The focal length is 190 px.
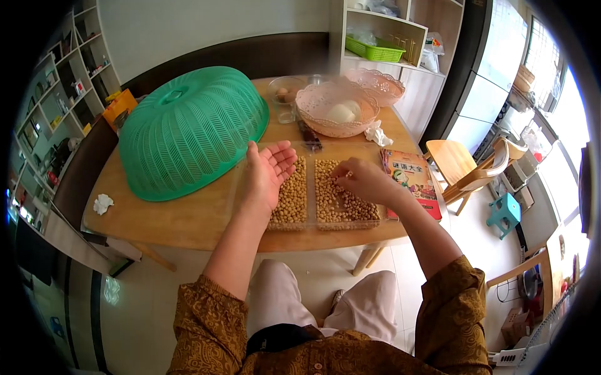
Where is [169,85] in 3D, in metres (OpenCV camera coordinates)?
(-0.489, -0.389, 0.513)

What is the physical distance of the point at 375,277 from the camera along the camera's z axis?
0.581 metres

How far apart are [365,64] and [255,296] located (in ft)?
4.096

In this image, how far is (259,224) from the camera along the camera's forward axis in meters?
0.295

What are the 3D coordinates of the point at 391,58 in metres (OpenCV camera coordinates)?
(0.527, -0.764, 0.827)

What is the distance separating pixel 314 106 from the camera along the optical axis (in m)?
0.598

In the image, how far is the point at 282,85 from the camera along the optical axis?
635mm

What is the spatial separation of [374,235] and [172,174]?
48.5 centimetres

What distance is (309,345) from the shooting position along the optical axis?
23.7 cm

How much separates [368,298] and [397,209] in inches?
15.42

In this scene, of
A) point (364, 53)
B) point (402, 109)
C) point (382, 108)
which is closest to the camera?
point (382, 108)

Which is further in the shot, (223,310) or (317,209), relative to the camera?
(317,209)

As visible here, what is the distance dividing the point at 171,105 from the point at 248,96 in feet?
0.742

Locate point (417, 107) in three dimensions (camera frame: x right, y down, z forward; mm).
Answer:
(848, -604, 1122)

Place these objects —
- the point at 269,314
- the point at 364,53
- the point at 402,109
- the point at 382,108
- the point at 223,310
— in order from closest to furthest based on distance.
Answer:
the point at 223,310 < the point at 269,314 < the point at 382,108 < the point at 364,53 < the point at 402,109

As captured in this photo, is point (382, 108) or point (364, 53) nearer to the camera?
point (382, 108)

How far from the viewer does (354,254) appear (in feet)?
3.294

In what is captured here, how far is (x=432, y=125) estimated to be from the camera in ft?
3.949

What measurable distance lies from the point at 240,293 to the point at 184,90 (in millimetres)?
594

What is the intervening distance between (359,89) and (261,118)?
337mm

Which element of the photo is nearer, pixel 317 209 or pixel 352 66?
pixel 317 209

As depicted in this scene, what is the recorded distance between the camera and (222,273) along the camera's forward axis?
259 mm

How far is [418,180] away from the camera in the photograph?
42.8cm
